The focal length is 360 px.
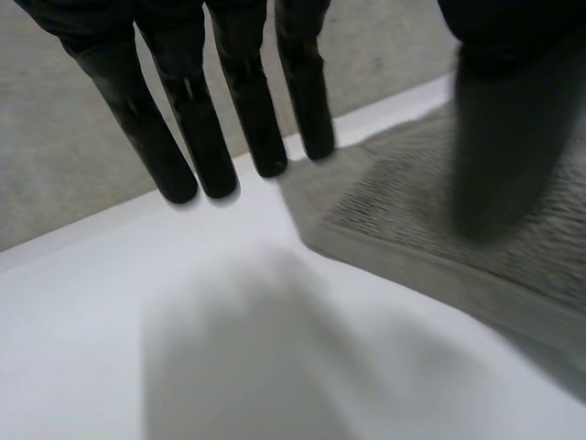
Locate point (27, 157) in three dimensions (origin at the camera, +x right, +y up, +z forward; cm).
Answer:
(-39.6, 9.8, 53.0)

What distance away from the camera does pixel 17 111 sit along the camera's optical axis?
0.511 metres

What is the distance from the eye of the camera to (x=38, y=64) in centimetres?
50.6

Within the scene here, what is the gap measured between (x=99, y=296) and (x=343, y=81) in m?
0.589

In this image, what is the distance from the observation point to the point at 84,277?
31.9cm

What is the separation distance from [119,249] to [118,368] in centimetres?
18.9

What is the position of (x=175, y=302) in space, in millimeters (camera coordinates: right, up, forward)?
(-77, -51, 234)

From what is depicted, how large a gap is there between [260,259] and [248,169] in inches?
10.77

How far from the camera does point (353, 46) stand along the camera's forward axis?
684 millimetres

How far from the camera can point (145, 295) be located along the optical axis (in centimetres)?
25.2

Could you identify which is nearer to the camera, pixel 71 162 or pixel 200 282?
pixel 200 282

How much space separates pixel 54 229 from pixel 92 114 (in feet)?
0.633

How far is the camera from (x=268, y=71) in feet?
2.083

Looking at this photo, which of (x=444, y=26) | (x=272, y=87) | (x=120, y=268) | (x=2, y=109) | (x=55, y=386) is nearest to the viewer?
(x=55, y=386)

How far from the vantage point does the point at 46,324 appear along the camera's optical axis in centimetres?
26.0

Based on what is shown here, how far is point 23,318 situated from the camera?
0.920 feet

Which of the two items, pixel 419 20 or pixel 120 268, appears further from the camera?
pixel 419 20

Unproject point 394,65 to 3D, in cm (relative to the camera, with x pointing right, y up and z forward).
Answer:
(20.4, 32.1, 72.9)

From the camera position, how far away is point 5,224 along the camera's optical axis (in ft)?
1.777

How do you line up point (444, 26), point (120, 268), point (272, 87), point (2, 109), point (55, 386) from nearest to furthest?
point (55, 386) → point (120, 268) → point (2, 109) → point (272, 87) → point (444, 26)

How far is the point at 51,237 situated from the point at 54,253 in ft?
0.369

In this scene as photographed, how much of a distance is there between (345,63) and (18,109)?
21.40 inches
